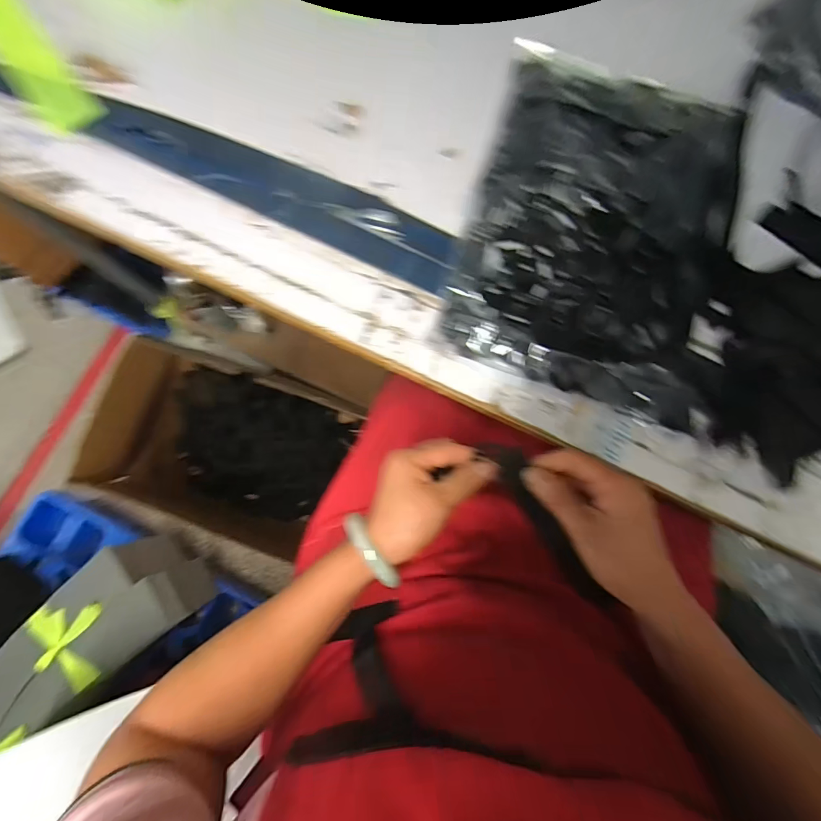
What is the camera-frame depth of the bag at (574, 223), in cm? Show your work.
Edge pixels: (658, 84), (564, 390)
Real span across the view ~ 35.1 cm
Apparent span = sqrt((658 - 564)**2 + (390 - 84)**2) = 320 px
Focal length ~ 380 px
Depth = focal length * real span / apparent span = 380 * 35.1 / 320 = 41.7 cm
